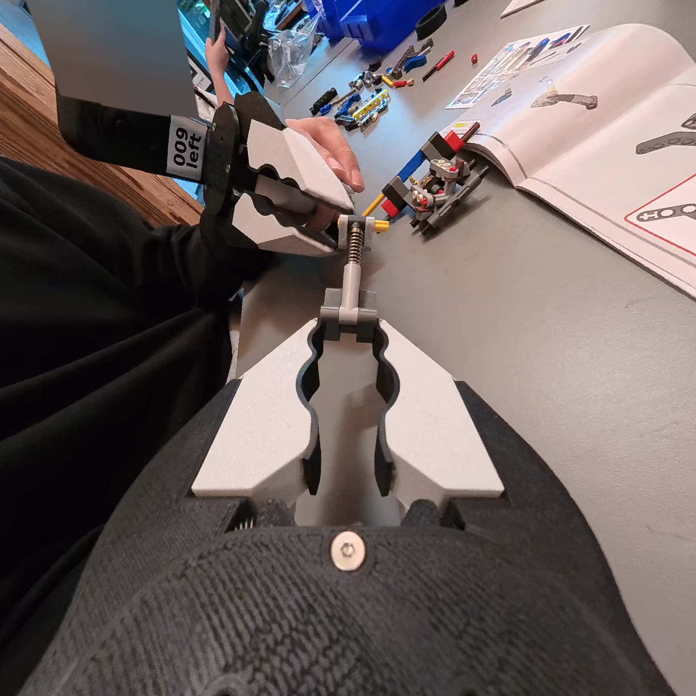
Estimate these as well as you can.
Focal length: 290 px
- How far off is the point at column 661, row 648 from the part-built chassis @ column 429, row 192? Use a full sentence.
- Measured in 3D, the distance from the part-built chassis @ column 429, row 192 to the point at column 661, row 648 is 9.8 inches.
- Does the shock-absorber assembly @ column 352, row 263 lie farther from the camera than the open instruction booklet @ column 602, row 124? Reply YES or NO.
- NO
- camera-to-part-built chassis @ column 429, row 192 minus camera-to-point at column 661, row 648? Use a full sentence.
- Behind the point at column 661, row 648, at a greater camera distance, sits the part-built chassis @ column 429, row 192, by 5.5 inches.
- how far between the shock-absorber assembly @ column 352, row 263 and the point at column 555, row 21
Use a full sentence.
- distance from the shock-absorber assembly @ column 352, row 263 to the point at column 555, row 21 is roughly 13.5 inches
- Along the viewing direction, how far away is the point at column 591, row 63? Use a full sentence.
- The camera sees the point at column 591, row 63 at a depth of 7.2 inches.
- The point at column 562, row 195 farther than the point at column 665, row 347 by? Use a full sentence.
- From the camera, the point at column 562, row 195 is more distant than the point at column 665, row 347 by 2.1 inches.
